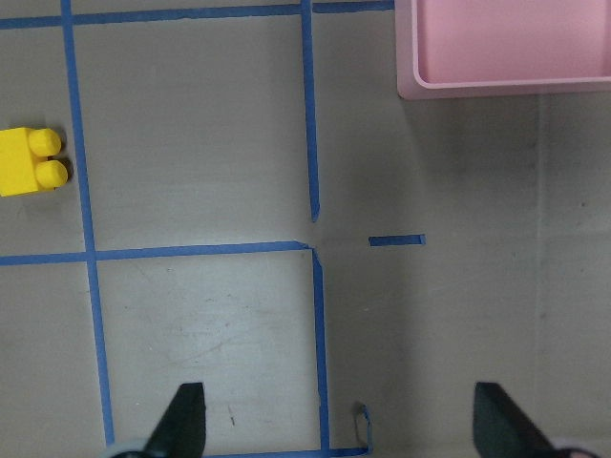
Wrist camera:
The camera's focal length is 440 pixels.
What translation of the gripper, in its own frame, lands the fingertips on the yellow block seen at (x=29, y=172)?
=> 28.5 cm left, 8.5 cm up and 28.1 cm forward
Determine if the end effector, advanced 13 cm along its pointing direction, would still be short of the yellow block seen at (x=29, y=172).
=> yep
